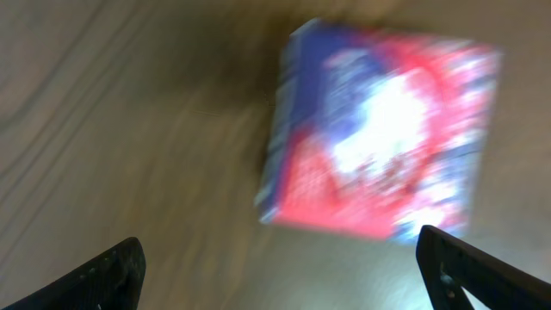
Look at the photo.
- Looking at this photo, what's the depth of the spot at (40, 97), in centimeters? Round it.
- 26 centimeters
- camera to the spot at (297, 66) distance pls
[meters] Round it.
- 0.19 meters
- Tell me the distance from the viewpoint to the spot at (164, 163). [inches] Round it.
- 10 inches
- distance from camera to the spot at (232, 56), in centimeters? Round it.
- 24 centimeters
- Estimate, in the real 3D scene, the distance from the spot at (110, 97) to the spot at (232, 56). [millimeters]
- 120 millimeters
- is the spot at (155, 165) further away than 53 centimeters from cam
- no
